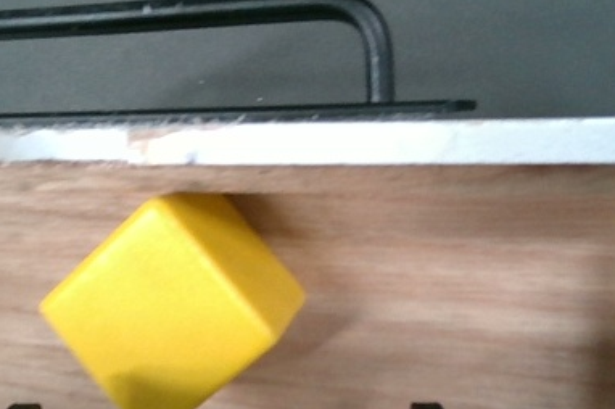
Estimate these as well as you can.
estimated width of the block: 6 cm
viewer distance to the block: 16 cm
